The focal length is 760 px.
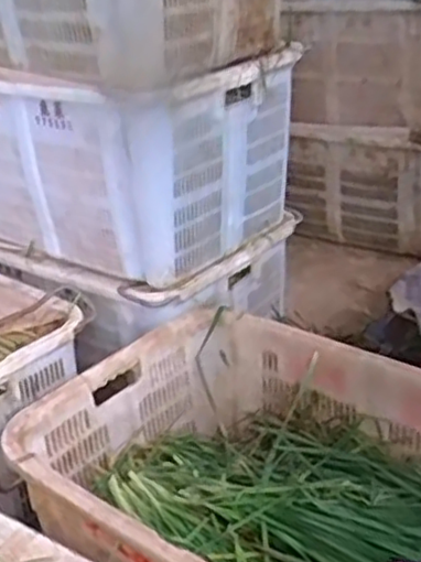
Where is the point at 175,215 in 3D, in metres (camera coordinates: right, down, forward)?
(-0.064, -0.119, 1.393)

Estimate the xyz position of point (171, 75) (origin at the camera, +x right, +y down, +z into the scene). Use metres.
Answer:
(-0.067, -0.346, 1.292)

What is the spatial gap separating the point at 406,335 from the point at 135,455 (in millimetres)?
760

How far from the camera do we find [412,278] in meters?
1.364

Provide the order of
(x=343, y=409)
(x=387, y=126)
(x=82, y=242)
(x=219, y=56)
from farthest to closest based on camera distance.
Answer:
1. (x=387, y=126)
2. (x=82, y=242)
3. (x=219, y=56)
4. (x=343, y=409)

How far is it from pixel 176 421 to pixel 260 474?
10.56 inches

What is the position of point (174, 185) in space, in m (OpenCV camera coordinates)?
(-0.064, -0.169, 1.357)

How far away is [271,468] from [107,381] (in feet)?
0.956

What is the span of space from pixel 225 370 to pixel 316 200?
1491mm

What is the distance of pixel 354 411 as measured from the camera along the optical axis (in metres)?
1.240

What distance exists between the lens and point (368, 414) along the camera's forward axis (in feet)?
4.028

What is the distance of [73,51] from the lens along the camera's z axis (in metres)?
1.344

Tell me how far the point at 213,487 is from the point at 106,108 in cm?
64.3

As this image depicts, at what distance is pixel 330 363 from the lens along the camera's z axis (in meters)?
1.234

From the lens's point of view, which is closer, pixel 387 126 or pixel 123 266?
pixel 123 266

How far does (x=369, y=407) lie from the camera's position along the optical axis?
1218 mm

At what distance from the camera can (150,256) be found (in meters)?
1.414

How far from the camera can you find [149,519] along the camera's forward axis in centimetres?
101.0

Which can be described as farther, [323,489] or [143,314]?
[143,314]

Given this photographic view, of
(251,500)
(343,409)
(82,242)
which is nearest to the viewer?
(251,500)

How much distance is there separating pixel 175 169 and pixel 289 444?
50.9cm

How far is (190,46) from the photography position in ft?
4.314

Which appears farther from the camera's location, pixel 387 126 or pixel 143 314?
pixel 387 126
